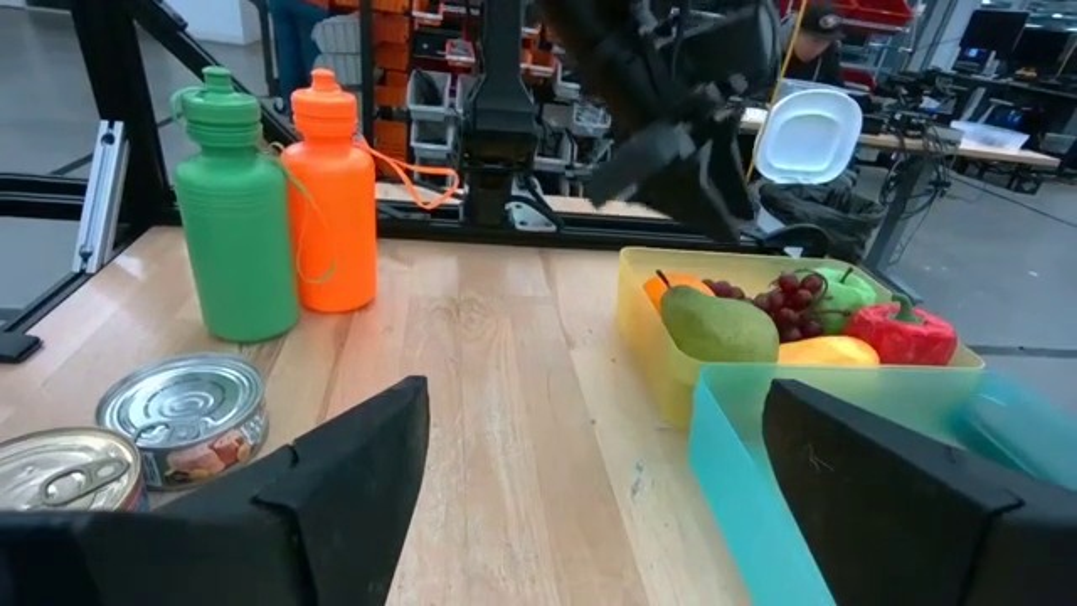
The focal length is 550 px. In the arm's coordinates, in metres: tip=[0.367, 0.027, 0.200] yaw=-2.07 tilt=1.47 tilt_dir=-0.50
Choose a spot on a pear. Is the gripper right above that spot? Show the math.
Pear: pixel (719, 329)
Going straight down, the gripper lands: below the picture
Error right in the picture ≈ 0.123 m
Error up in the picture ≈ 0.245 m
Picture right, in the arm's axes = (cos(yaw), sin(yaw)) = (cos(-2.07), sin(-2.07)) = (-0.479, -0.878)
Picture up, in the arm's axes = (-sin(yaw), cos(yaw)) = (0.878, -0.479)
Move = error right * picture right + error up * picture up = 0.123 * (-0.479, -0.878) + 0.245 * (0.878, -0.479) = (0.156, -0.225) m
New position = tip + move = (0.367, 0.027) + (0.156, -0.225) = (0.523, -0.198) m
Distance to move = sqrt(0.156^2 + (-0.225)^2) = 0.274 m
Lined up (within 0.02 m)? 0.274 >= 0.02, so no
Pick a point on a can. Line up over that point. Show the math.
Can: pixel (185, 406)
Going straight down, the gripper lands: below the picture
Error right in the picture ≈ -0.206 m
Error up in the picture ≈ 0.165 m
Picture right, in the arm's axes = (cos(yaw), sin(yaw)) = (cos(-2.07), sin(-2.07)) = (-0.479, -0.878)
Picture up, in the arm's axes = (-sin(yaw), cos(yaw)) = (0.878, -0.479)
Move = error right * picture right + error up * picture up = -0.206 * (-0.479, -0.878) + 0.165 * (0.878, -0.479) = (0.244, 0.102) m
New position = tip + move = (0.367, 0.027) + (0.244, 0.102) = (0.611, 0.129) m
Distance to move = sqrt(0.244^2 + 0.102^2) = 0.264 m
Already lined up (within 0.02 m)? 0.264 >= 0.02, so no
